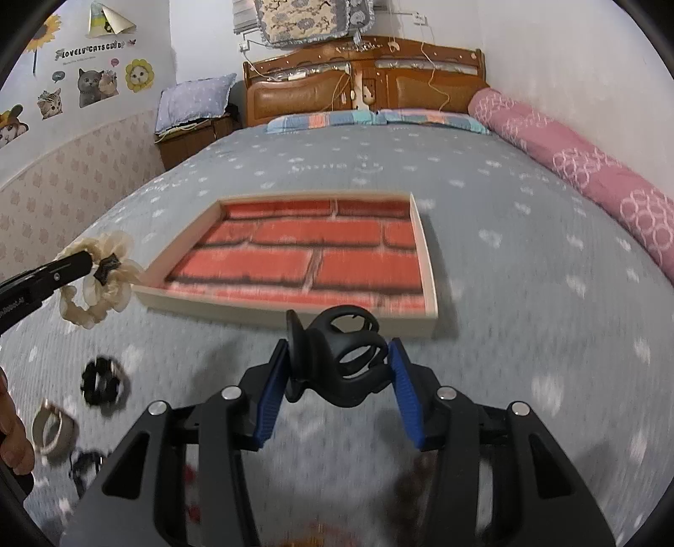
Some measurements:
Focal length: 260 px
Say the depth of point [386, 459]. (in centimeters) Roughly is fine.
14 centimeters.
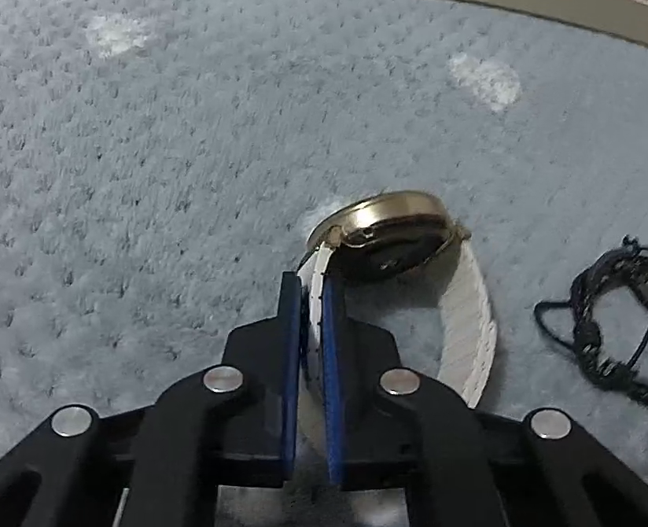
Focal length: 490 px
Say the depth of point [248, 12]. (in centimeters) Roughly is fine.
23 centimeters.
